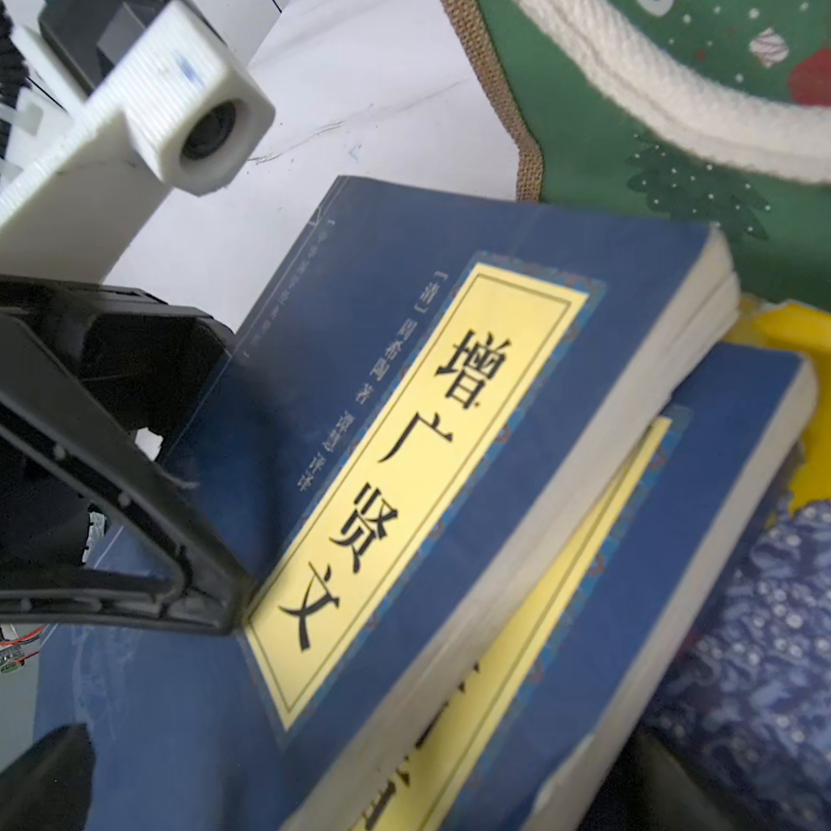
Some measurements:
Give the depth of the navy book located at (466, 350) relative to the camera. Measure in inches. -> About 4.5 inches
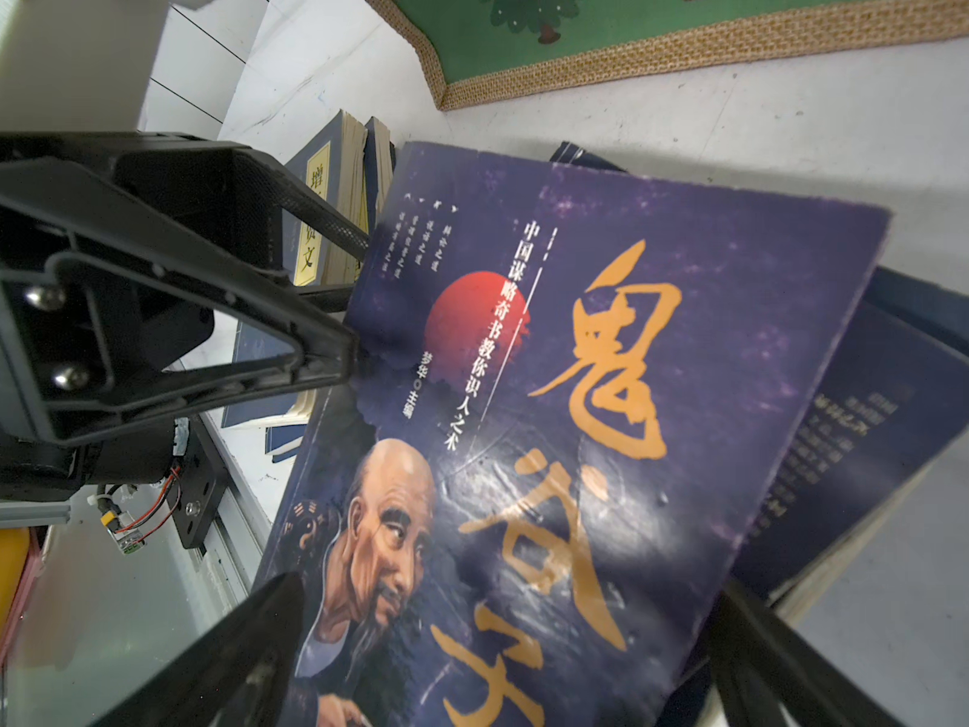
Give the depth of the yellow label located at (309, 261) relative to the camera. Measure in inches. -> About 10.1 inches
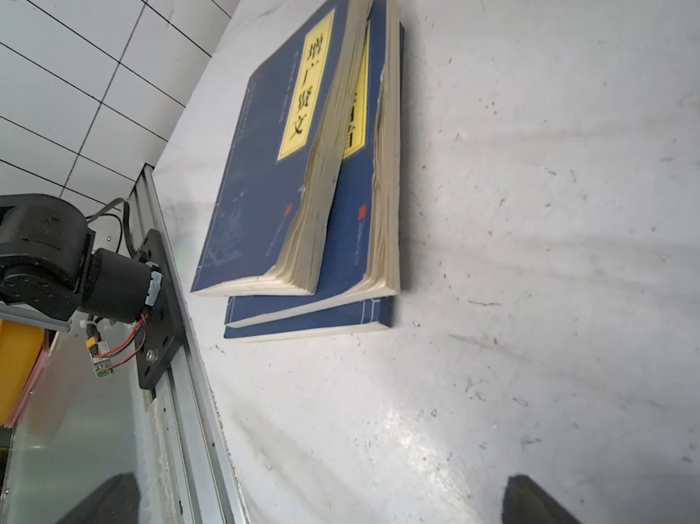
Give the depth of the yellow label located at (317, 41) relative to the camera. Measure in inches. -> About 9.4 inches
